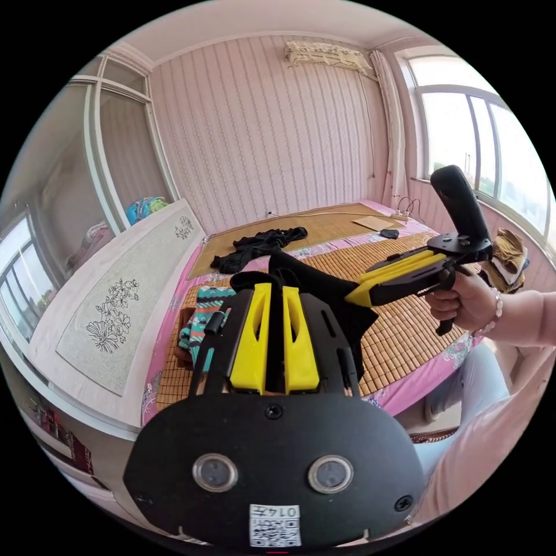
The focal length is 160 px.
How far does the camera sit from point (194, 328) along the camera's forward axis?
596mm

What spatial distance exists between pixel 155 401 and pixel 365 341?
3.453ft

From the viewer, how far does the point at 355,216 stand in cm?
170.7

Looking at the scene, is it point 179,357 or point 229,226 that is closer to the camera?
point 179,357

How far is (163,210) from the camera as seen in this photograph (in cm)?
128.0

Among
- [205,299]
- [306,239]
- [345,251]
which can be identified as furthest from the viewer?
[306,239]

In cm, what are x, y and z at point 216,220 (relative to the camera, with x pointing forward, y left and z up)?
(210.6, 88.6, 88.3)

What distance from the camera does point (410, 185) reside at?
171.0 centimetres

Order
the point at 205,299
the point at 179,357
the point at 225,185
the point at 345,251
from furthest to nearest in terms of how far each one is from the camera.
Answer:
1. the point at 225,185
2. the point at 345,251
3. the point at 205,299
4. the point at 179,357

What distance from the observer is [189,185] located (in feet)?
5.619

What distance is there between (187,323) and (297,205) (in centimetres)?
212.0

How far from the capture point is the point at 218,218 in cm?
209.3

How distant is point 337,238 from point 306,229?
408 mm

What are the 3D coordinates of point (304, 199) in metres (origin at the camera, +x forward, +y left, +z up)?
(2.133, -0.361, 1.188)

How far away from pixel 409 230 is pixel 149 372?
2390mm

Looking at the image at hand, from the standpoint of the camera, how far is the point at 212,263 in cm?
139.8

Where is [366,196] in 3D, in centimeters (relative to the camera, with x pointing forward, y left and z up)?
(218.2, -140.5, 139.6)

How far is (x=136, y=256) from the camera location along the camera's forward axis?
0.849 meters

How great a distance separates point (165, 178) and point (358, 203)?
2.691 m

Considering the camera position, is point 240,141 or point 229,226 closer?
point 240,141

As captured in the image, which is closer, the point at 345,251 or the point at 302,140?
the point at 345,251

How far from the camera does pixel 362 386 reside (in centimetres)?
49.3

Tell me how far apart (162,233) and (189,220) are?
2.127ft
